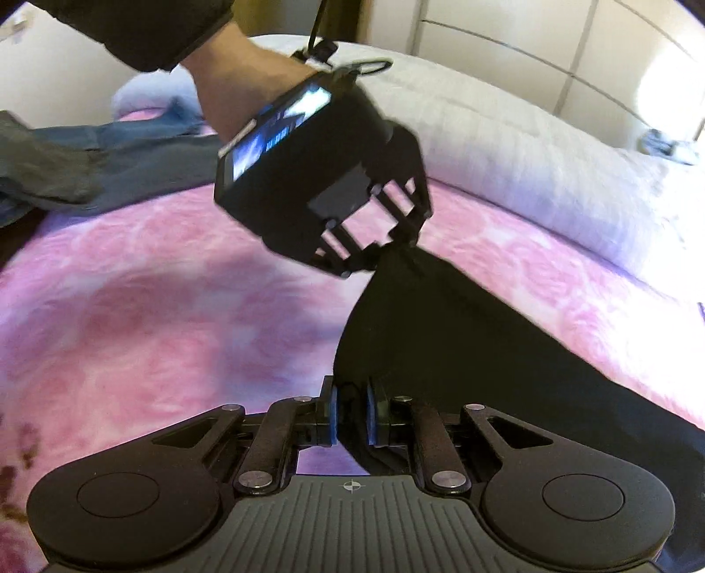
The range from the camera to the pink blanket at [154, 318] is 32 centimetres.
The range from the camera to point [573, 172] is 43 centimetres.
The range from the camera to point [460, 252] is 43 centimetres.
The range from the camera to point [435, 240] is 44 centimetres.
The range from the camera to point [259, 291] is 36 centimetres.
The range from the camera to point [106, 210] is 41 centimetres.
